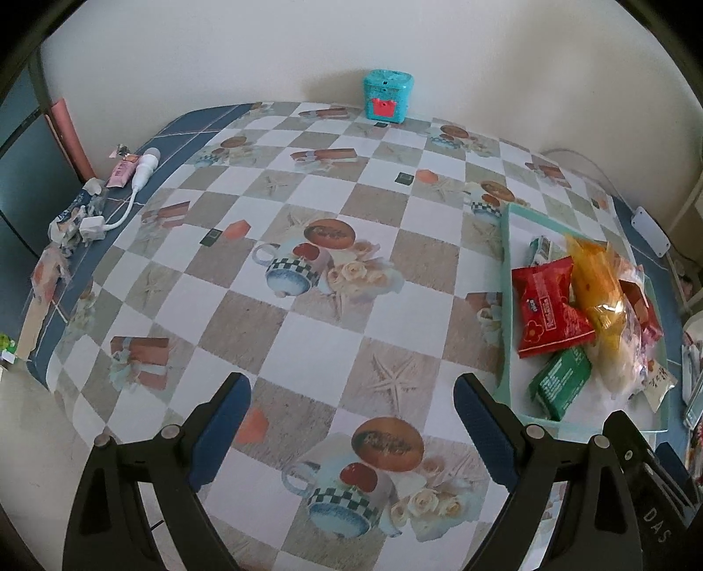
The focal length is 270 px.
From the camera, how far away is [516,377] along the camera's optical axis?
19.1 cm

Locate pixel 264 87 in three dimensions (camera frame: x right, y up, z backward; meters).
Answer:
(-0.194, 0.483, -0.442)

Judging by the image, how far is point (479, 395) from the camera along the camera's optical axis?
0.088 m

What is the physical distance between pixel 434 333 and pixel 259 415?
0.154 m

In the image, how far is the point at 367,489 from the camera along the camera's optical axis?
15.6 cm

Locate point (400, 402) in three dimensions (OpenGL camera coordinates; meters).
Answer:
(0.037, -0.074, -0.188)

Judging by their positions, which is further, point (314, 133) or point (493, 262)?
point (314, 133)

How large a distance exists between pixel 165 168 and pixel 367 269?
0.420 metres

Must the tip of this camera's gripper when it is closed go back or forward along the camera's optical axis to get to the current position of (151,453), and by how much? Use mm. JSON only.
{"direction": "back", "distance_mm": 77}

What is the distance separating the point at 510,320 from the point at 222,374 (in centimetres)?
23.6

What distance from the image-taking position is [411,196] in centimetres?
29.4

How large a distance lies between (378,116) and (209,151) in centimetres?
30.3

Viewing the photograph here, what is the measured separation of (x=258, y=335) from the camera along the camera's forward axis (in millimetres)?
213

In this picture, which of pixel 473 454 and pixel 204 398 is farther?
pixel 204 398

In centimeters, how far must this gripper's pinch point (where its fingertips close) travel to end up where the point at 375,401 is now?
7.2

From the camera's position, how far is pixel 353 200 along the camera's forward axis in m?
0.290

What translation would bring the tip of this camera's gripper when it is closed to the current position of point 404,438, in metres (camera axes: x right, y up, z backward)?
(0.039, -0.063, -0.044)

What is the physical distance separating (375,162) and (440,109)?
239mm

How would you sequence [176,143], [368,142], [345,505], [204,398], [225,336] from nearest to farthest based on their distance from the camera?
[345,505] → [204,398] → [225,336] → [368,142] → [176,143]

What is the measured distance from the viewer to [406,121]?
40.4 centimetres

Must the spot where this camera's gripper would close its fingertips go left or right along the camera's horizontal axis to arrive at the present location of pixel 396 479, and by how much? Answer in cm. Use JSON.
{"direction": "right", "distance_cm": 3.3}

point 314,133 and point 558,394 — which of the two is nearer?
point 558,394

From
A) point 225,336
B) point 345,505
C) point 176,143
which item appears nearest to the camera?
point 345,505

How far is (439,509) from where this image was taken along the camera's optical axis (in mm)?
145

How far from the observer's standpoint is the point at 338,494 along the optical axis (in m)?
0.154

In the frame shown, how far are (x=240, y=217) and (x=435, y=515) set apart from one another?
0.342 meters

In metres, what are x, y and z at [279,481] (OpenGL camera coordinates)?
(-0.050, -0.128, -0.157)
